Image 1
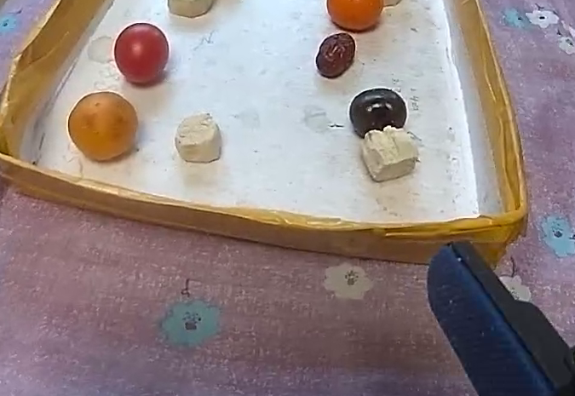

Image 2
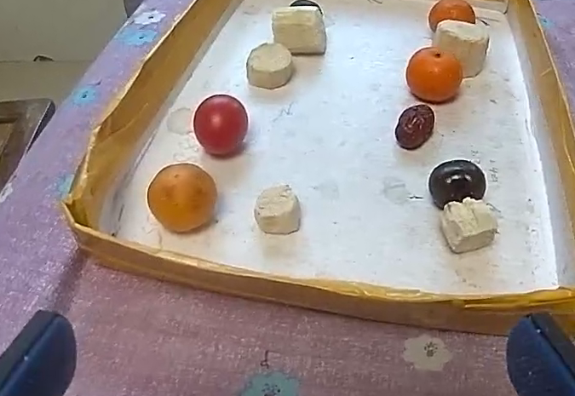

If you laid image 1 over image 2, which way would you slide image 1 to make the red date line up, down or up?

down

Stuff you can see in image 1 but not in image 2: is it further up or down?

down

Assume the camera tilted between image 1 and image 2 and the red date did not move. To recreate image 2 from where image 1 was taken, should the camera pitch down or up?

up

